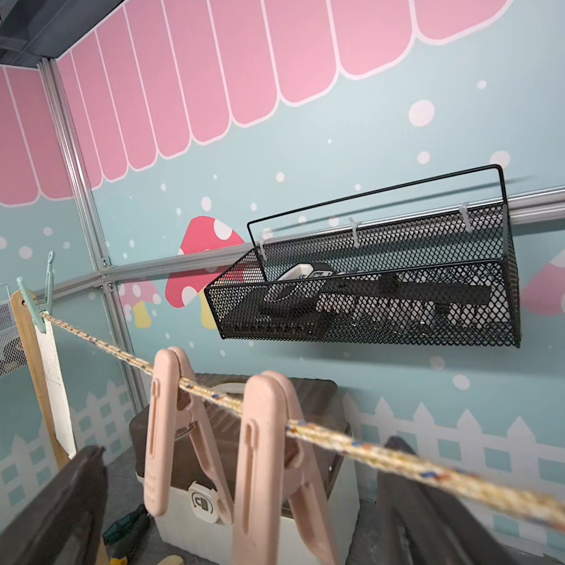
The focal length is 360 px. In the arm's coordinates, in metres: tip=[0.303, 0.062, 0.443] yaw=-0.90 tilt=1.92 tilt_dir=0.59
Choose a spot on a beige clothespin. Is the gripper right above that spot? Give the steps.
Beige clothespin: pixel (276, 475)
Going straight down, the gripper lands at: (248, 515)
Gap right in the image ≈ 0.009 m
Gap up in the image ≈ 0.002 m
Image right, in the arm's axes = (cos(yaw), sin(yaw)) = (cos(-0.90), sin(-0.90)) = (0.622, -0.783)
Image up, in the arm's axes = (-sin(yaw), cos(yaw)) = (0.783, 0.622)
Move = gap right × image right + gap up × image up = 0.009 × (0.622, -0.783) + 0.002 × (0.783, 0.622) = (0.007, -0.006) m
Goal = tip + move = (0.303, 0.062) + (0.007, -0.006) = (0.310, 0.056) m
Distance to move = √(0.007² + (-0.006)²) = 0.009 m
Lined up (within 0.02 m)? 0.009 < 0.02, so yes
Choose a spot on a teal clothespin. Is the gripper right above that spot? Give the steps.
Teal clothespin: pixel (33, 312)
Going straight down, the gripper lands at: (248, 515)
Gap right in the image ≈ -0.215 m
Gap up in the image ≈ 0.282 m
Image right, in the arm's axes = (cos(yaw), sin(yaw)) = (cos(-0.90), sin(-0.90)) = (0.622, -0.783)
Image up, in the arm's axes = (-sin(yaw), cos(yaw)) = (0.783, 0.622)
Move = gap right × image right + gap up × image up = -0.215 × (0.622, -0.783) + 0.282 × (0.783, 0.622) = (0.087, 0.344) m
Goal = tip + move = (0.303, 0.062) + (0.087, 0.344) = (0.390, 0.406) m
Distance to move = √(0.087² + 0.344²) = 0.355 m
Lined up (within 0.02 m)? 0.355 ≥ 0.02, so no
